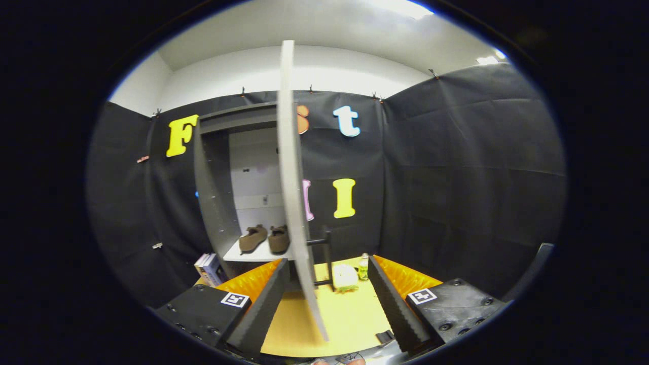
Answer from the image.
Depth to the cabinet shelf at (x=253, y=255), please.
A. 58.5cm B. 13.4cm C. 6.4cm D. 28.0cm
A. 58.5cm

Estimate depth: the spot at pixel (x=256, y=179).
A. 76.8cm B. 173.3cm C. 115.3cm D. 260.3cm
A. 76.8cm

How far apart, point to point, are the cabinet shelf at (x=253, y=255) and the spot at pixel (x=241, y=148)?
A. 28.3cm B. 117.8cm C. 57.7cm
C. 57.7cm

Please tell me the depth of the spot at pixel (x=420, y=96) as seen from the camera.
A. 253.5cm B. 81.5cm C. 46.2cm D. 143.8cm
B. 81.5cm

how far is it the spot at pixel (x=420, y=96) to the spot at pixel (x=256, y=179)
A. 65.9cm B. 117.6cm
B. 117.6cm

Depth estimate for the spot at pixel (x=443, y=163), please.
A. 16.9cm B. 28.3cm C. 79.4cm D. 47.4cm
C. 79.4cm

